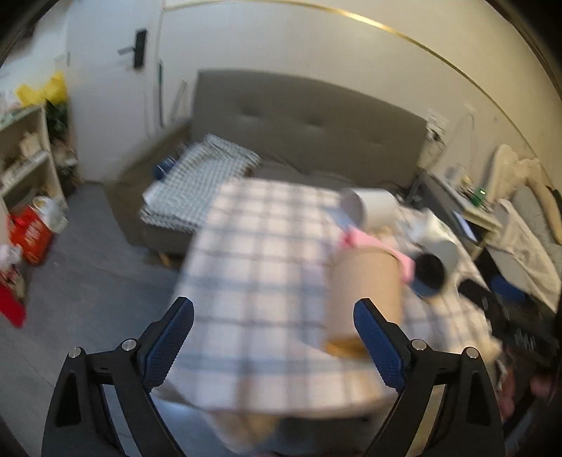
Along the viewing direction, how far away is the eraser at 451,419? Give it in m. Can't see any eraser
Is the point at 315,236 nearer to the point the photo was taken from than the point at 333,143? Yes
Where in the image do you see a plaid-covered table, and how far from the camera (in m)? 260,267, 0.265 meters
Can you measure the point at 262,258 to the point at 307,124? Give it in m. 0.812 meters
